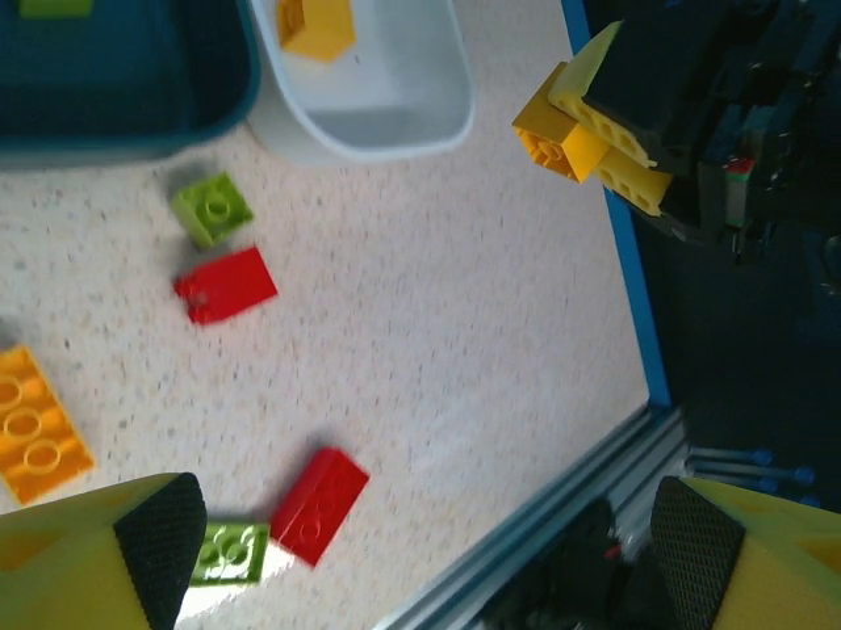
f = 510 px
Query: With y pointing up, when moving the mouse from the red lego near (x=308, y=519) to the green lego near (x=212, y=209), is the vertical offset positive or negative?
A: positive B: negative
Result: A
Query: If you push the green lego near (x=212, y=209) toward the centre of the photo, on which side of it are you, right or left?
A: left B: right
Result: A
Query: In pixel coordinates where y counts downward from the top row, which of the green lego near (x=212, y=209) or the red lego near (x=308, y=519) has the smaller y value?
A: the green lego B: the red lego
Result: A
